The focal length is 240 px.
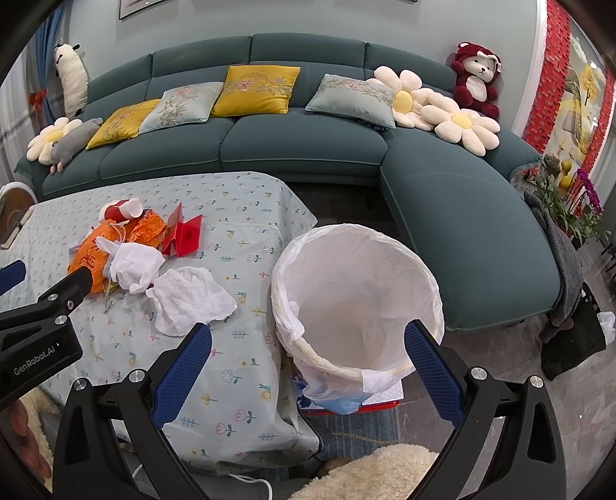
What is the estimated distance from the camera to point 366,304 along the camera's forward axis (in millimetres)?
486

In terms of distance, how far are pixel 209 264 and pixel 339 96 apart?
3.307 feet

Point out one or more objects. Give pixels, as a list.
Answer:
- fluffy rug (370,473)

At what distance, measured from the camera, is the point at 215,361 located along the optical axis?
26.0 cm

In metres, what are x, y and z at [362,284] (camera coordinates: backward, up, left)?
(-0.467, -0.051, -0.105)

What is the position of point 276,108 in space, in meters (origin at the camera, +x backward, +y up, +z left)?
(-0.967, 0.713, 0.158)

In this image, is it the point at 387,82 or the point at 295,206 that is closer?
the point at 295,206

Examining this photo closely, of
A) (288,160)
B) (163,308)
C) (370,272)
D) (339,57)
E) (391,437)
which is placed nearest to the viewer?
(163,308)

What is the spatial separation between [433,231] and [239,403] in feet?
1.92

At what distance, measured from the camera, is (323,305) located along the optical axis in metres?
0.50

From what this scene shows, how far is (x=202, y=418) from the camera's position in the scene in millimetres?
210

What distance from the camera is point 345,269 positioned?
17.83 inches

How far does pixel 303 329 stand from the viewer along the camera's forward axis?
278 mm

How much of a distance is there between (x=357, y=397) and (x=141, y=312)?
1.098 ft

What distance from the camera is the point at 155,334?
0.887ft

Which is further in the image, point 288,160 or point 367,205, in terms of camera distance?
point 367,205

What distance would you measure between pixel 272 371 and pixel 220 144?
2.989 ft

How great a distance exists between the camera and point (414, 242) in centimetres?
63.5
